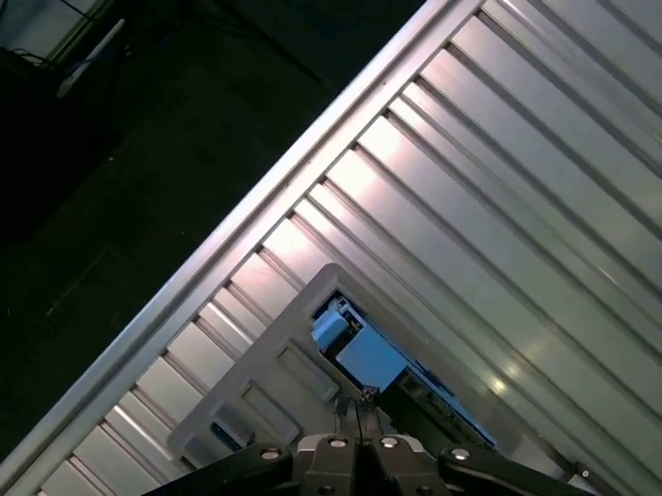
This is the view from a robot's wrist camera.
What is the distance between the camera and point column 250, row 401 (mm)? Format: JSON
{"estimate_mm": 327}
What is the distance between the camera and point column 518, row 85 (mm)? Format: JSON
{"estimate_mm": 348}
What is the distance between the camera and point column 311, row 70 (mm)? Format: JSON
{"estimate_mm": 1144}
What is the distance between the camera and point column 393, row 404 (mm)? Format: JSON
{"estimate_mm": 190}
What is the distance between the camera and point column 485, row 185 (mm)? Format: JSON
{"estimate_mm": 346}
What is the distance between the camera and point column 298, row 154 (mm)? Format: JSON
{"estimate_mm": 349}
